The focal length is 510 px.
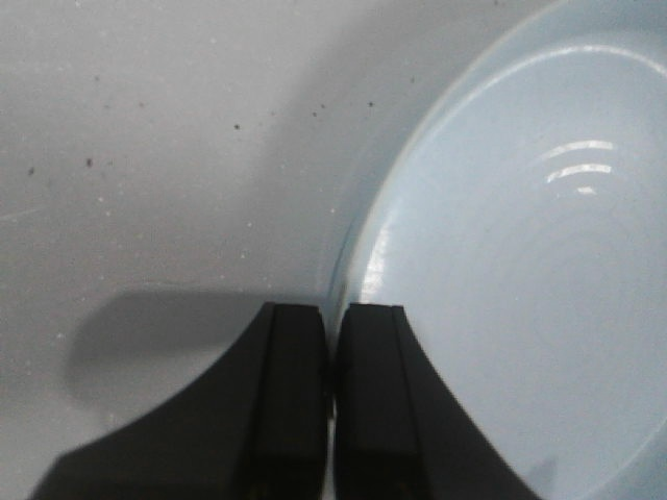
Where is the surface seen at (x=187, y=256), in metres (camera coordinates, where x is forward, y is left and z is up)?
(0.122, 0.035, -0.007)

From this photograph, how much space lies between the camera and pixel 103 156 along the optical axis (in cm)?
11.1

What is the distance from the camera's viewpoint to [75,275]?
0.114 metres

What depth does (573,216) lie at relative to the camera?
0.154 metres

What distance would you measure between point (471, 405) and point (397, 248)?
0.058 m

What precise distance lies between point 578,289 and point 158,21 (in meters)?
0.140

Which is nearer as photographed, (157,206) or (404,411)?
(404,411)

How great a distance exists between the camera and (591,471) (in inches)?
7.18

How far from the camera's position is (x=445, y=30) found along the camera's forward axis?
5.30 inches

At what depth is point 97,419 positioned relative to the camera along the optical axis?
0.403 feet

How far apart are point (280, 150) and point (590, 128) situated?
91 mm

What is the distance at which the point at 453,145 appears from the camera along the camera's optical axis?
134 millimetres

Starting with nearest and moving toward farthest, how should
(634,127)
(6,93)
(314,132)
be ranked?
(6,93) < (314,132) < (634,127)

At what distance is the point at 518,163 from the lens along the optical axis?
0.468 feet

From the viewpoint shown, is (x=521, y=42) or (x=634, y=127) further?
(x=634, y=127)

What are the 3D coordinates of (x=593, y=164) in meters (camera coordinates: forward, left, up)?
(0.153, -0.077, 0.019)

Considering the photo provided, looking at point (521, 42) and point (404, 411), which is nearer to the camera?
point (404, 411)

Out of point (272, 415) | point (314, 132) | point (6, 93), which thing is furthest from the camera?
point (314, 132)

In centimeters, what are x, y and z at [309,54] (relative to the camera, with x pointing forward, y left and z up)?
(12.2, 0.6, 4.1)

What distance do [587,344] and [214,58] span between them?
0.470 ft

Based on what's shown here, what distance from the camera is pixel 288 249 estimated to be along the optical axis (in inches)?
5.19

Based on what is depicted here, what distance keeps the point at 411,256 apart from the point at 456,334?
2.9 cm
